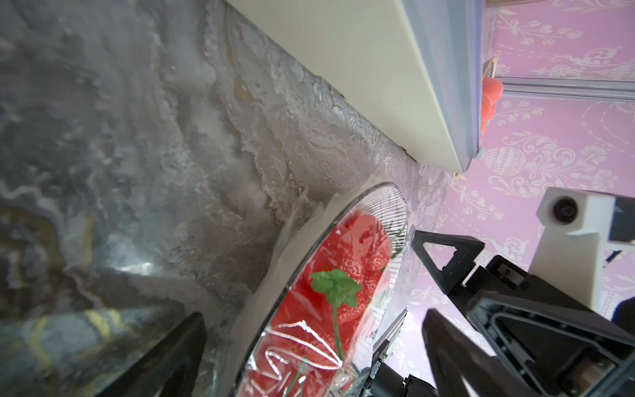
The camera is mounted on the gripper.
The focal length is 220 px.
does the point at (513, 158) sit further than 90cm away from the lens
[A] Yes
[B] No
B
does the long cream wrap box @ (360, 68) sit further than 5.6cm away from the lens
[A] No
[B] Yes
B
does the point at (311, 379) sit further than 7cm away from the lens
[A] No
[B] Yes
B
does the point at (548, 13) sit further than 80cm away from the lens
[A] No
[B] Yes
A
